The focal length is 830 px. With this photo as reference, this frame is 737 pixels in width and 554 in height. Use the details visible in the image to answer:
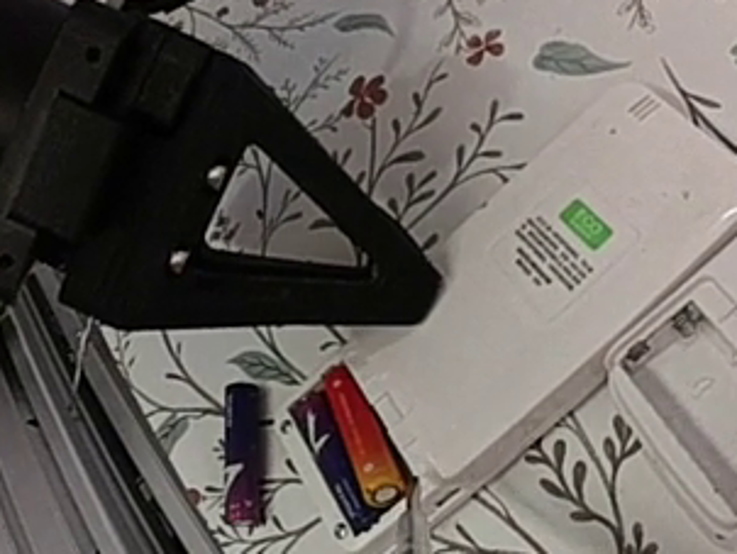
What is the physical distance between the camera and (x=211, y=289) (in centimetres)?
18.7

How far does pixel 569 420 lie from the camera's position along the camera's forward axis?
0.196 m

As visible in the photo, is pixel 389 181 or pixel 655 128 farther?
pixel 389 181

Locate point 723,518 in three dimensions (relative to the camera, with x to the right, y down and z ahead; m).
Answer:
(0.072, 0.050, 0.155)

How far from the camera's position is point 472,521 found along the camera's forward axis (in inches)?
7.83

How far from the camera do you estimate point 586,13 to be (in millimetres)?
245

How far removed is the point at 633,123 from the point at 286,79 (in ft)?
0.509

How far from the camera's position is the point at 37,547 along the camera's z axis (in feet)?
0.929

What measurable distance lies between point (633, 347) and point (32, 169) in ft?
0.433

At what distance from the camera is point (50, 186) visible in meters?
0.155

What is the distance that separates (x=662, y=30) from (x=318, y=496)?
0.167 meters

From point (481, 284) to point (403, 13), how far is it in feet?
0.434

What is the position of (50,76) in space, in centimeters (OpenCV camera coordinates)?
(-6.2, -3.8, 15.0)

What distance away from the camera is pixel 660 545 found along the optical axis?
0.171 metres

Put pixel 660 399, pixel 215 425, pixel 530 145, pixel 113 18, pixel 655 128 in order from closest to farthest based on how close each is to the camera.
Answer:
1. pixel 113 18
2. pixel 660 399
3. pixel 655 128
4. pixel 530 145
5. pixel 215 425

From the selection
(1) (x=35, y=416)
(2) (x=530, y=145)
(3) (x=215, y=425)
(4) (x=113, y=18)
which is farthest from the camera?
(1) (x=35, y=416)

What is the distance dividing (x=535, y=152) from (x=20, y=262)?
0.476 ft

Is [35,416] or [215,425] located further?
[35,416]

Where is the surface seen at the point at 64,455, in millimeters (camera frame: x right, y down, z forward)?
(-115, 67, 297)

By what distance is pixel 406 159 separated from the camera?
0.261 meters

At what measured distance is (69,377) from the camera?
31.4 cm

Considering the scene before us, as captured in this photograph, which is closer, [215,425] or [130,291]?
[130,291]

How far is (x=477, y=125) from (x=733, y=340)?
11.3 centimetres
